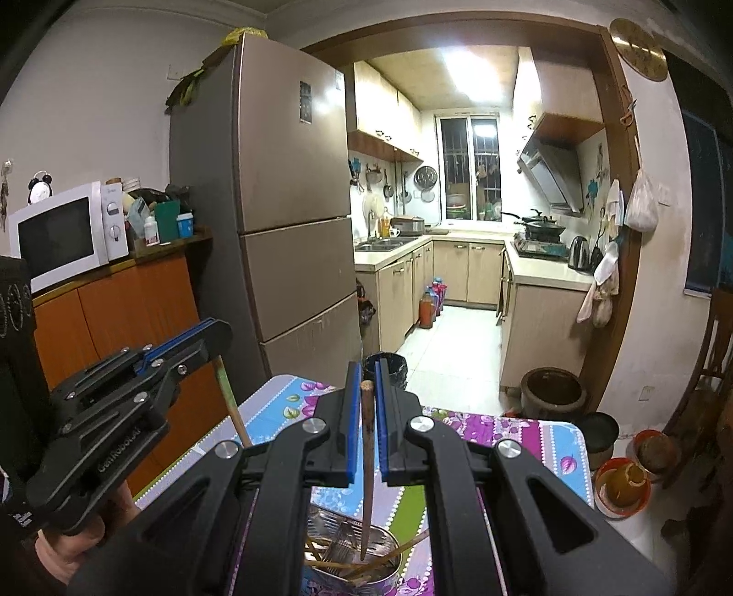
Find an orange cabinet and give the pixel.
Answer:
[115, 312]

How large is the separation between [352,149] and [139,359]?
2.45 meters

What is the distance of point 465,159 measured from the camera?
9.532 feet

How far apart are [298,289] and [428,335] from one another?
173.0 centimetres

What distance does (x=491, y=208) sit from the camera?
118.31 inches

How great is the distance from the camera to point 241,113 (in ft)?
2.02

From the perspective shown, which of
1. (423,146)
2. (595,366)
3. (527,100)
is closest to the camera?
(595,366)

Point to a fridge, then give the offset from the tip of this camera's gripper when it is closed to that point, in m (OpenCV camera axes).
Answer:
(284, 220), offset (-0.269, -0.303, 0.725)

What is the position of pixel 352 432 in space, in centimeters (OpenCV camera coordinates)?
(-0.4, 3.9, 7.8)

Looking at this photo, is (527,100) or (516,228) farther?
(516,228)

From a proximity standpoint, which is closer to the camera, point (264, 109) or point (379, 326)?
point (264, 109)

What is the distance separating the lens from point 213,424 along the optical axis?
941 millimetres

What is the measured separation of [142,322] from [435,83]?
2809 millimetres

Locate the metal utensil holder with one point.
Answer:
[380, 573]

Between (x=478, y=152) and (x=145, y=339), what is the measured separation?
3.50 m

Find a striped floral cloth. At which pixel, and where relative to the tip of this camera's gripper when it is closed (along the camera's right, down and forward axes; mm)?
[527, 436], offset (320, 230, 324)

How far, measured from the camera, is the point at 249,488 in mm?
61

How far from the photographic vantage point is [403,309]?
7.231ft

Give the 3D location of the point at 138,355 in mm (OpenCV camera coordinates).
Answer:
(-131, 30, 118)

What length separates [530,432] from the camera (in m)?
0.46

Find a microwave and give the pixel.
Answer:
[64, 234]

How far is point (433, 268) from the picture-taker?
290.3cm
